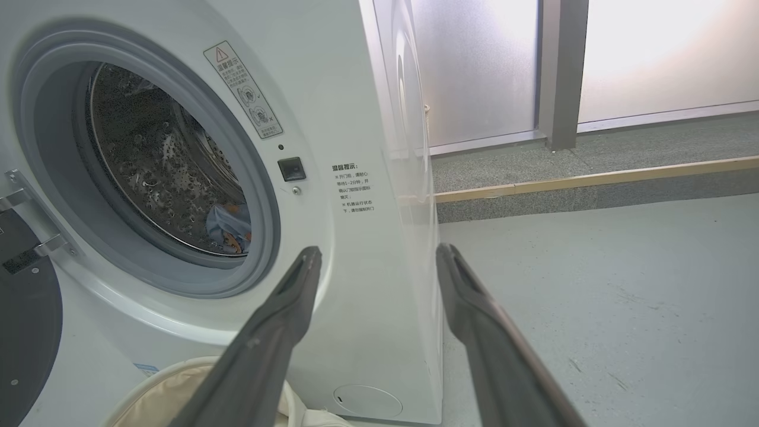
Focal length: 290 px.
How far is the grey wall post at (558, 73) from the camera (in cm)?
99.4
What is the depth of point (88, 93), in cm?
35.5
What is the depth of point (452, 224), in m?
1.008
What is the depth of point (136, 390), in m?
0.423
